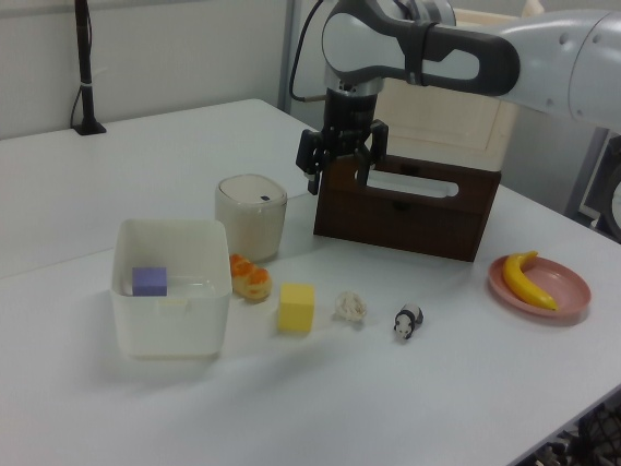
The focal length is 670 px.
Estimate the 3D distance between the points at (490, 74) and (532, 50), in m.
0.04
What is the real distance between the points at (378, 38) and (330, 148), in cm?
26.6
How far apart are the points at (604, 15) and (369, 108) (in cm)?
36.3
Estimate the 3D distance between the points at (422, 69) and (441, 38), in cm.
3.8
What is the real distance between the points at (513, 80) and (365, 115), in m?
0.31
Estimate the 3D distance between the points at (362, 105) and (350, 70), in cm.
16.1
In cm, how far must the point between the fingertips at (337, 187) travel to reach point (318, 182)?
5.2
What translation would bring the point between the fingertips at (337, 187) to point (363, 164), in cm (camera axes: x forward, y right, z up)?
-0.2, 4.1, 3.6
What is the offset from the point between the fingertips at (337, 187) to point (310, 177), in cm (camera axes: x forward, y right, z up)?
-3.7, -4.6, 1.1
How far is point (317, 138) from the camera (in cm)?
96.9
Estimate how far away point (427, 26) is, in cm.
71.3
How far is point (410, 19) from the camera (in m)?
0.78
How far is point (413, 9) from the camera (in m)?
0.79
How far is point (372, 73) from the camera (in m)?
0.77
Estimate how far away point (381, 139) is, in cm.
102.7
